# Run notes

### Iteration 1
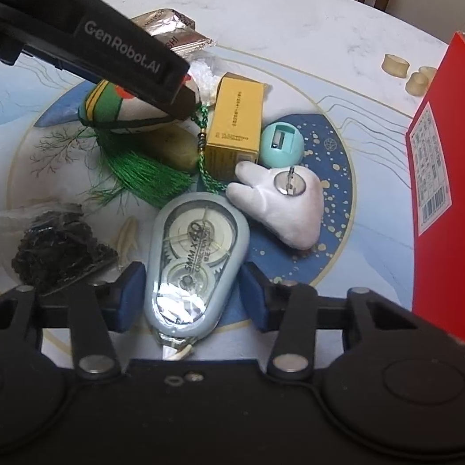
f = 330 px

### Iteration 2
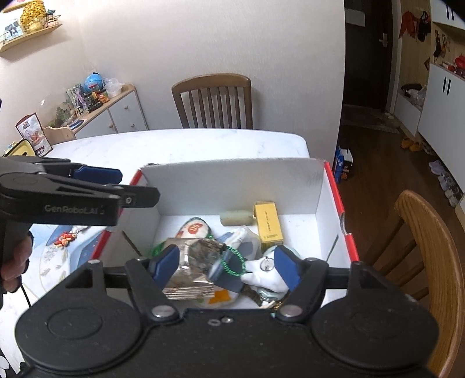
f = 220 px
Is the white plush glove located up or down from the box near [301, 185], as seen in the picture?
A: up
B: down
B
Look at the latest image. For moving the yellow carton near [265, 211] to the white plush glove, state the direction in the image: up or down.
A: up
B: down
B
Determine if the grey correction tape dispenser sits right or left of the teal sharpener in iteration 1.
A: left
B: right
A
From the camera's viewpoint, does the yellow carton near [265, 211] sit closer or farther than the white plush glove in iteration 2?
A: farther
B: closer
A
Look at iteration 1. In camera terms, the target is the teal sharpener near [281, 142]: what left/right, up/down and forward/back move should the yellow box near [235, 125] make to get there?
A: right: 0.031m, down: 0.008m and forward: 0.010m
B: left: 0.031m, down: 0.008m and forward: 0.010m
A
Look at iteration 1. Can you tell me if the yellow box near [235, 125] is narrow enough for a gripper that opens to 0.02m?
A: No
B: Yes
A
